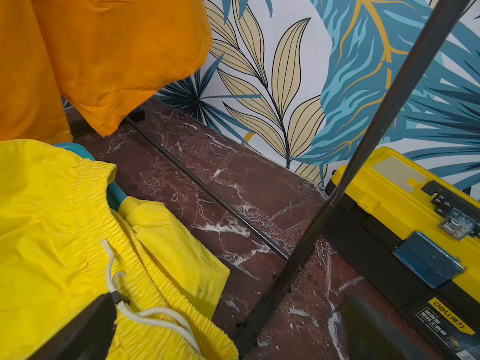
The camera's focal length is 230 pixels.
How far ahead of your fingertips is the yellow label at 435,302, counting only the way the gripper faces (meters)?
0.176 metres

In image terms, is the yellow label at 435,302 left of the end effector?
no

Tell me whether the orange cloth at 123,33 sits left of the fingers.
yes

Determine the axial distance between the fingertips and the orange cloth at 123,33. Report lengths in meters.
0.331 metres

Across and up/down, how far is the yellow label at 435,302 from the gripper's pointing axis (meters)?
0.324 metres right / 0.239 metres down

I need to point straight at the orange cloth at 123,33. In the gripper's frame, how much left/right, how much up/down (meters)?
0.157 metres left / 0.109 metres up

